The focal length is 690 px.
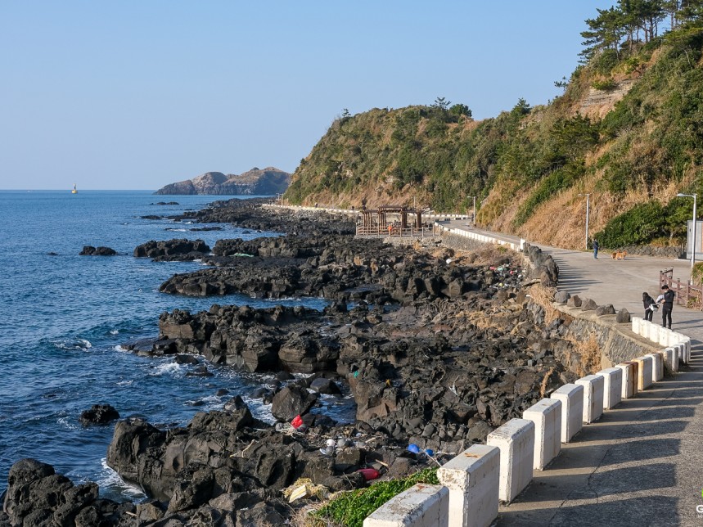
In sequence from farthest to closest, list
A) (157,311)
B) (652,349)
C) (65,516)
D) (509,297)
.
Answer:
(157,311) > (509,297) > (652,349) > (65,516)

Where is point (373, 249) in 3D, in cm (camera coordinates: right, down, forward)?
(188, -121, 5868)

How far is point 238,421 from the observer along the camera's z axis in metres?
17.2

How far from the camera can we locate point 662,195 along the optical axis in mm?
41659

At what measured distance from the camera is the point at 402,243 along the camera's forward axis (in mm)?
62003

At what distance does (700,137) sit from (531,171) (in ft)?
59.5

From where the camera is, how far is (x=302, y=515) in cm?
958

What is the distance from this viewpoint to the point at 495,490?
8.32 m

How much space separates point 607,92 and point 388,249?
22.0m

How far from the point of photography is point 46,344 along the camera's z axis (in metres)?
32.2

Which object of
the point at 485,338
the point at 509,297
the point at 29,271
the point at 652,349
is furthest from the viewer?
the point at 29,271

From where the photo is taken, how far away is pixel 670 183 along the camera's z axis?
138ft

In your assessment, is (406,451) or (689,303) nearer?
(406,451)

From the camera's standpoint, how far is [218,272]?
1949 inches

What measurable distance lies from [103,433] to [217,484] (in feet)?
26.0

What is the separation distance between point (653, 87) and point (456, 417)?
3983 centimetres

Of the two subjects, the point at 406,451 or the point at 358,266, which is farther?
the point at 358,266

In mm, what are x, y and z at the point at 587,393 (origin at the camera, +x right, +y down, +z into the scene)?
(3978, 2189, 11646)

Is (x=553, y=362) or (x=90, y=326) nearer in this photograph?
(x=553, y=362)

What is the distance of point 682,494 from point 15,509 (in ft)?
40.6

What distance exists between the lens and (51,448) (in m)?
19.0

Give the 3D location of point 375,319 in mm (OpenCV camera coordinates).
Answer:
(1124, 2653, 32712)

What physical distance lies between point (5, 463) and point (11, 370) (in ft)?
35.9
